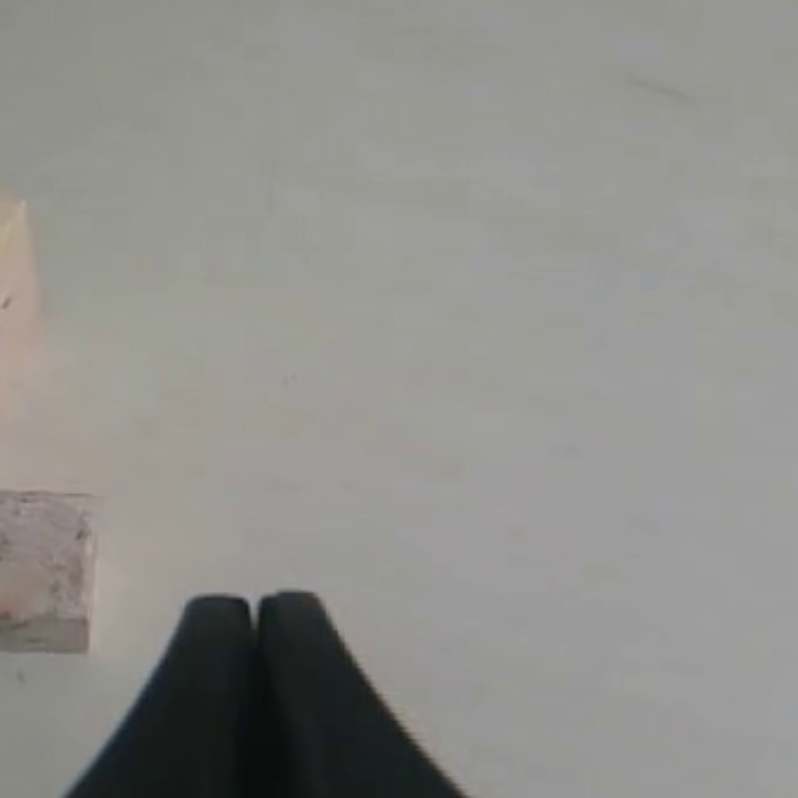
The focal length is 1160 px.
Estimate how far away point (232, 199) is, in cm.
46.3
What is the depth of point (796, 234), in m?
0.477
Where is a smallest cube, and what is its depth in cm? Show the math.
Position in the image: (24, 579)
Edges: (23, 651), (28, 493)
Apparent size = sqrt((28 - 23)^2 + (651 - 493)^2) = 158 px
Physical size ≈ 5.0 cm
Depth = focal length * physical size / apparent size = 1160 * 5.0 / 158 = 36.7 cm
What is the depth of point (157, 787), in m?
0.080
